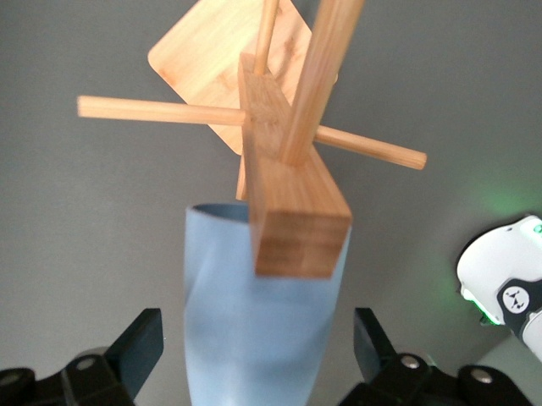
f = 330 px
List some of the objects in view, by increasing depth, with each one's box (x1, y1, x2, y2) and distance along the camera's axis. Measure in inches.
light blue cup: [185, 204, 349, 406], 5.2 in
wooden mug tree: [78, 0, 427, 278], 10.2 in

